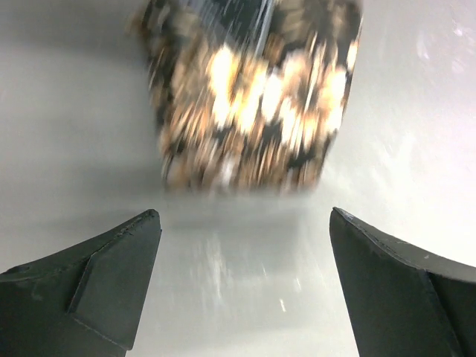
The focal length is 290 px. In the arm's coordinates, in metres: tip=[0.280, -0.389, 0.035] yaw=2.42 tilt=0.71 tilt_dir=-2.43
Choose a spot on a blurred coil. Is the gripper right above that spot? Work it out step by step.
Blurred coil: pixel (253, 97)
Spot straight below the gripper: (240, 207)
Offset right in the image ≈ 0.001 m
Offset up in the image ≈ 0.055 m
Image right, in the arm's axes = (cos(yaw), sin(yaw)) = (cos(2.42), sin(2.42)) = (-0.751, 0.661)
Image up, in the arm's axes = (-sin(yaw), cos(yaw)) = (-0.661, -0.751)
Move = offset right × image right + offset up × image up = 0.001 × (-0.751, 0.661) + 0.055 × (-0.661, -0.751) = (-0.037, -0.041) m
Goal = tip + move = (0.280, -0.389) + (-0.037, -0.041) = (0.243, -0.430) m
Distance to move = √((-0.037)² + (-0.041)²) = 0.055 m
Lined up (within 0.02 m)? 0.055 ≥ 0.02, so no
